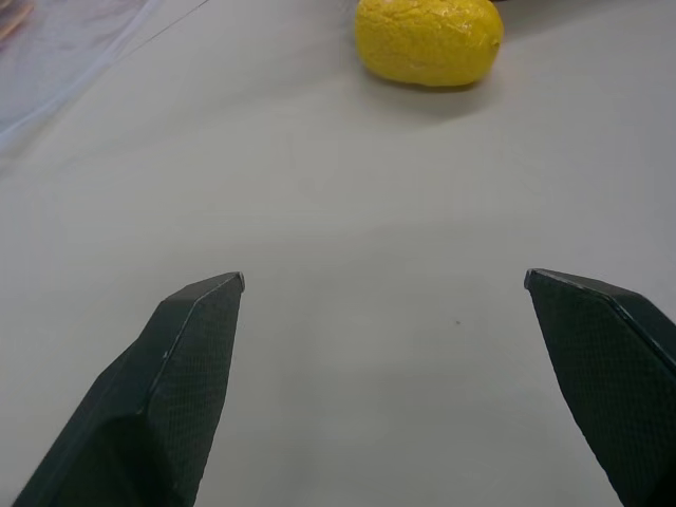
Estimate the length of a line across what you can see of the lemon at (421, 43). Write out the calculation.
Actual size ≈ 7.2 cm
Endpoints: (356, 43), (500, 43)
Apparent size = 500 - 356 = 144 px
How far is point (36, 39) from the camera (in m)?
0.356
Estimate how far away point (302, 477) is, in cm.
9.8
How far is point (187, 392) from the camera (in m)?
0.066
